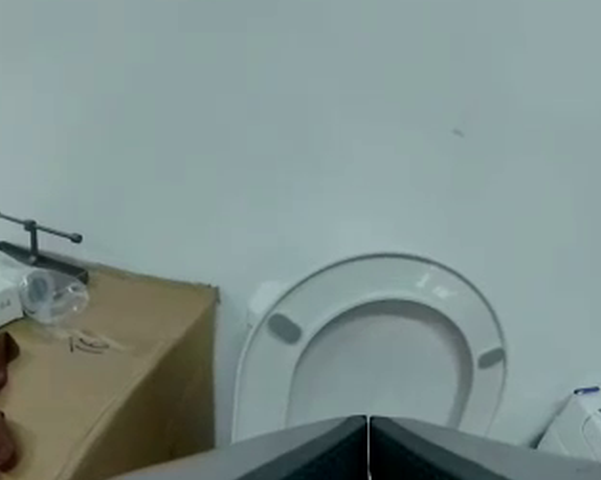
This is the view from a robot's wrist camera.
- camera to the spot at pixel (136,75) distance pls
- About 50.4 centimeters.
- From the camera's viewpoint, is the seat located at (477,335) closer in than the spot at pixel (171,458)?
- yep
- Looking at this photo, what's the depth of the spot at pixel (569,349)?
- Somewhere near 52.3 centimeters.
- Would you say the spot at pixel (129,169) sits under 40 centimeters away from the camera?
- nope
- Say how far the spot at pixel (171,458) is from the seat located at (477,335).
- Close to 47.5 centimeters.
